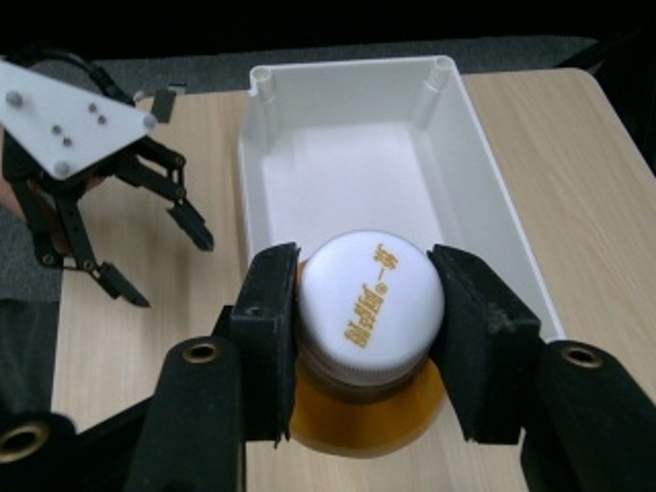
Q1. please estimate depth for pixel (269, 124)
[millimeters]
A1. about 438 mm

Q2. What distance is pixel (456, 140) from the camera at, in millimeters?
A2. about 426 mm

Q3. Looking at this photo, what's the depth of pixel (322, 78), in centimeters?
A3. about 41.7 cm

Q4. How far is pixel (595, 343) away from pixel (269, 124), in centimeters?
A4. about 36.1 cm

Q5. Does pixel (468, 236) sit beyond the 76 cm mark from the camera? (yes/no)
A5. no

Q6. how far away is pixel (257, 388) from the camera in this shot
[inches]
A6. about 2.8 in

